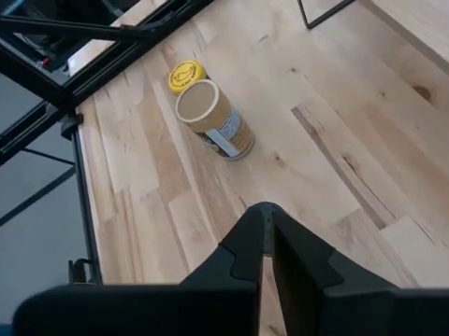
the yellow-lidded jar located at (188, 73) width, estimated	2 inches.
the yellow-lidded jar located at (188, 73) range from camera	15 inches.
